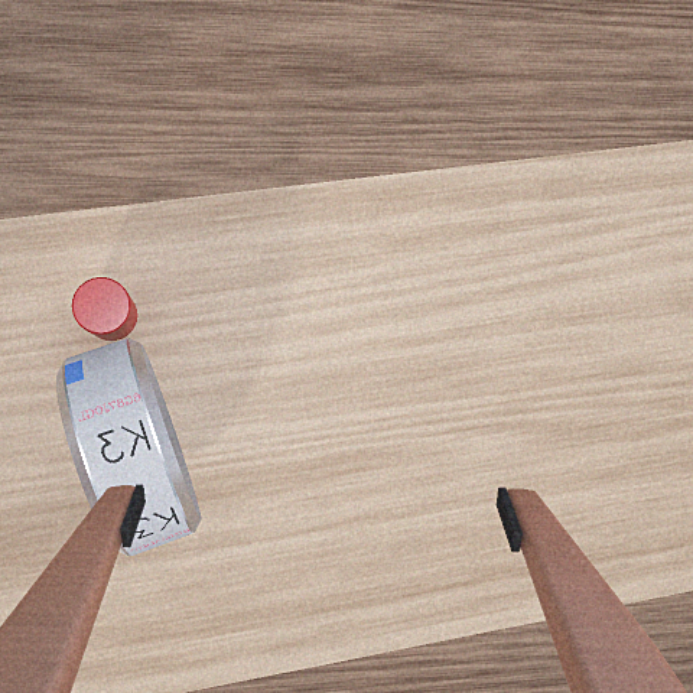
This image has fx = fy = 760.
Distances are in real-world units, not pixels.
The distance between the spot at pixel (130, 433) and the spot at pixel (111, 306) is 7 centimetres.
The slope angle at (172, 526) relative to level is 53 degrees.
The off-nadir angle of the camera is 12 degrees.
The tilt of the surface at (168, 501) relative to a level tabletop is 32 degrees.
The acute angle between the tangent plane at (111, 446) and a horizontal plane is 4 degrees.
